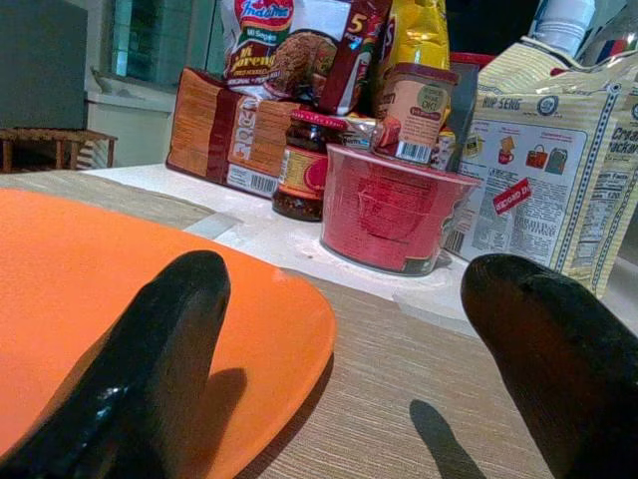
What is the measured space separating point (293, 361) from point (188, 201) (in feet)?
0.862

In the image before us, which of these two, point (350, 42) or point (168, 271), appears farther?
point (350, 42)

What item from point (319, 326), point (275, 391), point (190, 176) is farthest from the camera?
point (190, 176)

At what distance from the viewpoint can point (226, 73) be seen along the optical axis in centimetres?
47.0

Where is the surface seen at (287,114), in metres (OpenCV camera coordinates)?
(-0.035, -0.135, 0.449)

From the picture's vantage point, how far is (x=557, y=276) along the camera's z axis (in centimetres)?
7.8

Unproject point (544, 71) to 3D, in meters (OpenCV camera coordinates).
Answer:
(0.218, -0.157, 0.385)

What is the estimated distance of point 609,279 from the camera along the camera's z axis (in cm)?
42.0

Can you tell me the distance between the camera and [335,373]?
0.165 m

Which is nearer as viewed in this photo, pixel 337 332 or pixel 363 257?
pixel 337 332

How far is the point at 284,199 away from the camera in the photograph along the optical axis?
421 mm

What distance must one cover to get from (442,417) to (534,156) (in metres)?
0.272

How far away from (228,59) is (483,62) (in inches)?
11.82

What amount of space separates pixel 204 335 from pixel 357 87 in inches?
16.24

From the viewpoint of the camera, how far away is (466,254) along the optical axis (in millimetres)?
417

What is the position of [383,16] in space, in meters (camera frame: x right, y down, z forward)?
(0.069, -0.232, 0.426)

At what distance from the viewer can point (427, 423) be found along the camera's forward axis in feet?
0.488

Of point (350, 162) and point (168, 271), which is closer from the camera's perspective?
point (168, 271)

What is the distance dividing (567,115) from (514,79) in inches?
3.68

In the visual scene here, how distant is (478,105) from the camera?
0.396m

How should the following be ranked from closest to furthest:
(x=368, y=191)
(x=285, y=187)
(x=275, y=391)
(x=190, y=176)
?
(x=275, y=391), (x=368, y=191), (x=285, y=187), (x=190, y=176)

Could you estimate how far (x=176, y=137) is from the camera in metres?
0.498
